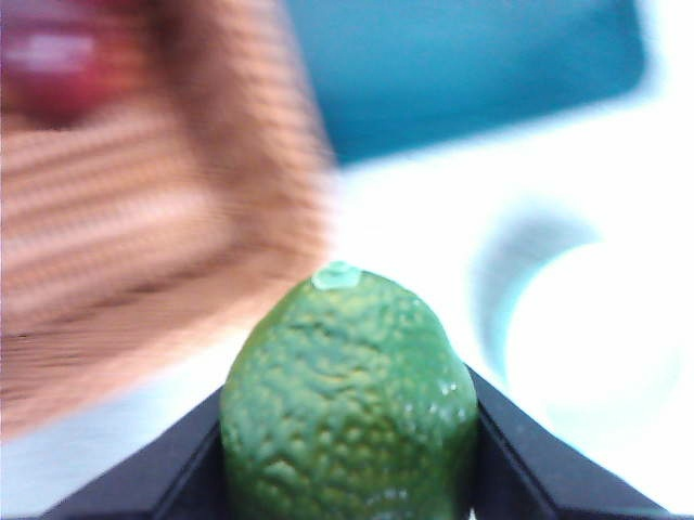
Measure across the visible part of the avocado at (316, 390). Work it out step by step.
Actual size ≈ 4.6 cm
Endpoints: (222, 390), (475, 390)
Size in the image = 475 - 222 = 253 px
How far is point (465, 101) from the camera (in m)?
0.31
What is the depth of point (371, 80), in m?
0.30
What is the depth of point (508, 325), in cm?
32.2
